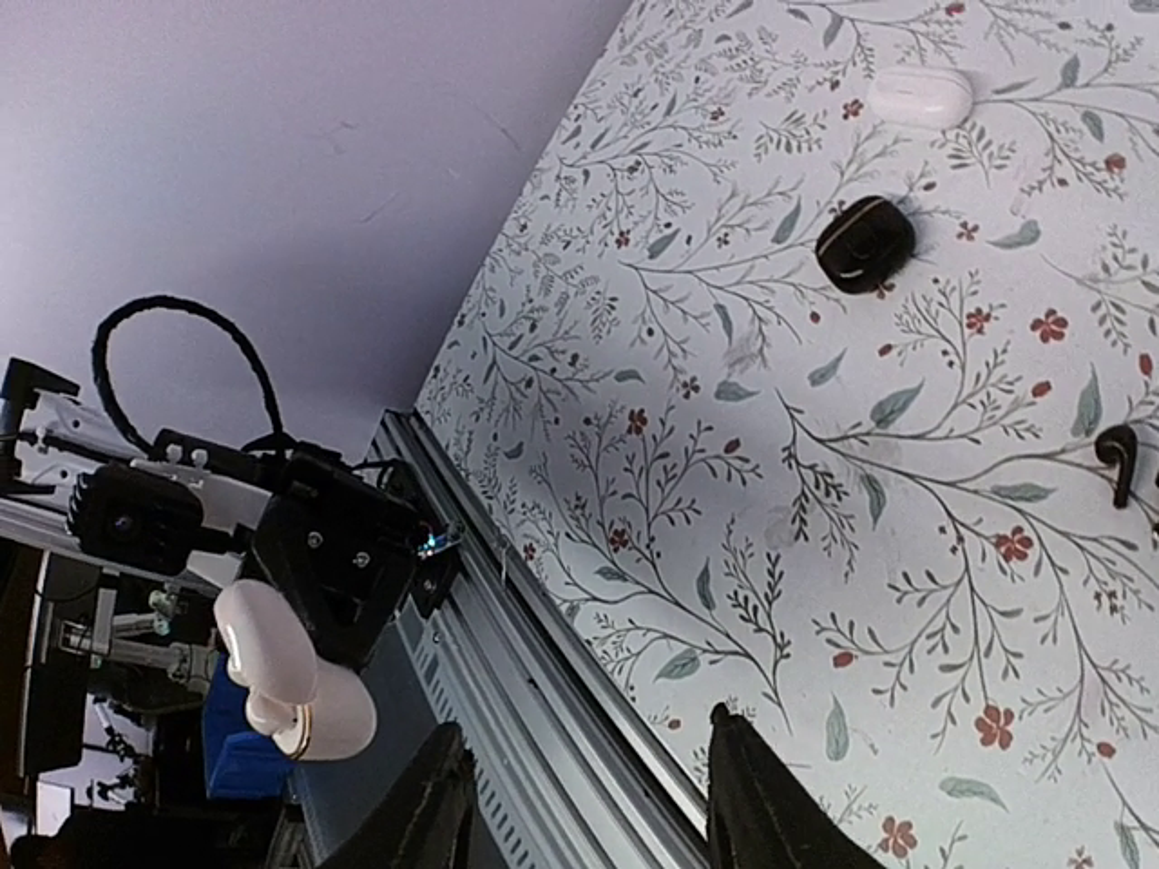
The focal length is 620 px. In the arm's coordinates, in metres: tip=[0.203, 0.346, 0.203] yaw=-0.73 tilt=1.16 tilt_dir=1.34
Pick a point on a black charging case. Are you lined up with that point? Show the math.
Black charging case: at (862, 248)
Spot straight below the gripper: (943, 702)
Gap right in the picture ≈ 0.022 m (measured in the arm's xy plane; from this camera angle, the point appears left of the landing spot)
Gap up in the picture ≈ 0.212 m
Picture right, in the arm's axes = (cos(yaw), sin(yaw)) = (cos(-0.73), sin(-0.73)) = (0.745, -0.667)
Picture up, in the arm's axes = (-sin(yaw), cos(yaw)) = (0.667, 0.745)
Move = gap right × picture right + gap up × picture up = 0.022 × (0.745, -0.667) + 0.212 × (0.667, 0.745) = (0.158, 0.143) m
Target = tip + move = (0.203, 0.346) + (0.158, 0.143) = (0.361, 0.489) m
Length of the move = √(0.158² + 0.143²) = 0.213 m
Lined up (within 0.02 m)? 0.213 ≥ 0.02, so no
